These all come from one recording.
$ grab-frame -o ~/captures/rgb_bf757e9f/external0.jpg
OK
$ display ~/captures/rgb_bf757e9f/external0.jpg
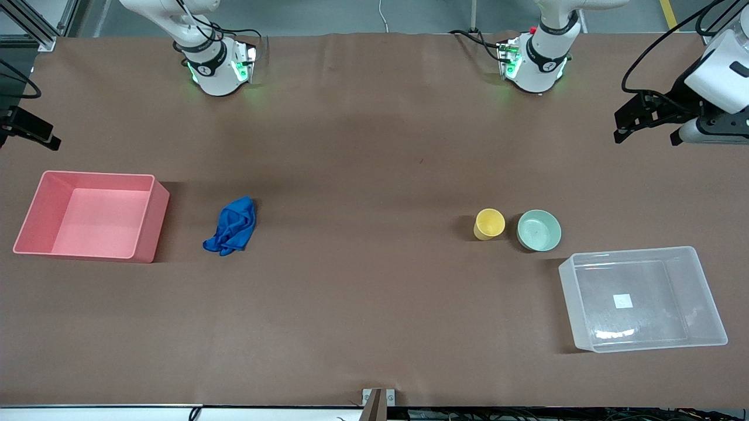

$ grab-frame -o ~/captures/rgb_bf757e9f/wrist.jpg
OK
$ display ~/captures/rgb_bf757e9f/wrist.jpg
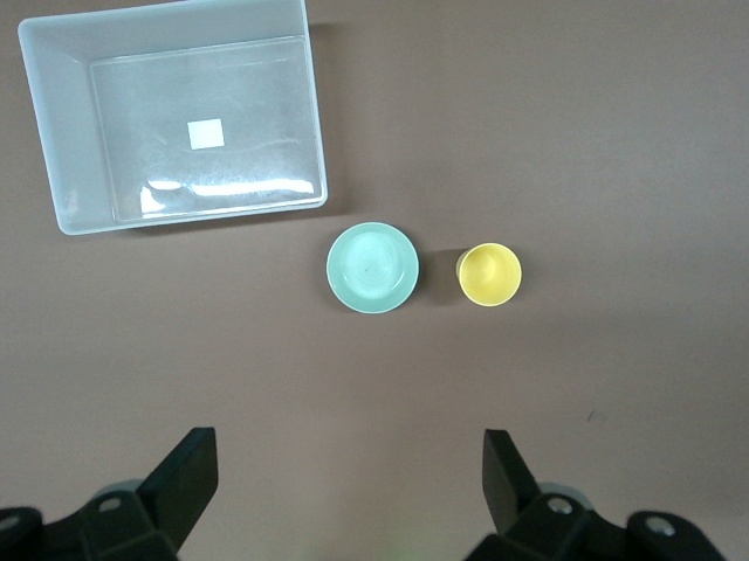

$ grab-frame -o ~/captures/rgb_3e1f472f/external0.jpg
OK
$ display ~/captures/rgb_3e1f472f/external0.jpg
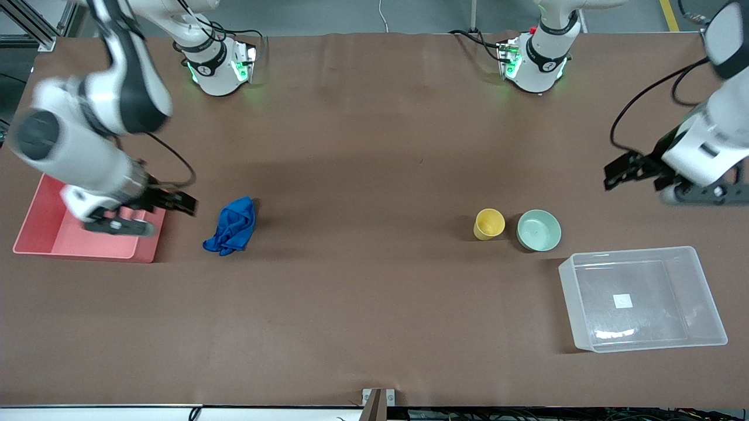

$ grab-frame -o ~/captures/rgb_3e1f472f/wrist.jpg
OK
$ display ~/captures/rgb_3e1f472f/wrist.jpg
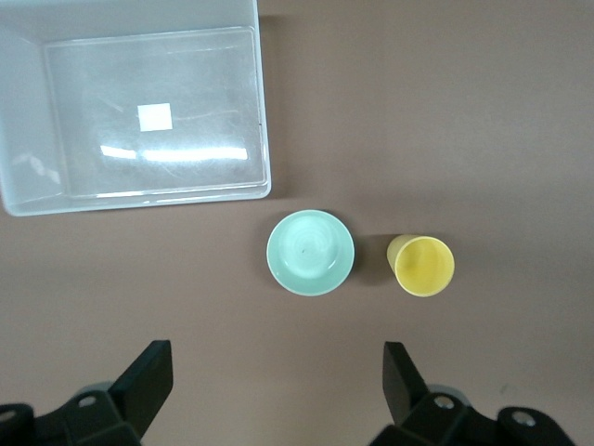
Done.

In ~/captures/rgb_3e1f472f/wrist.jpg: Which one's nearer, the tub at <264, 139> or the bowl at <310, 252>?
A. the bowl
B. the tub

B. the tub

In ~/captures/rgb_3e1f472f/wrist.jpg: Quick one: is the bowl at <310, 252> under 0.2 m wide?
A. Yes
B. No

A. Yes

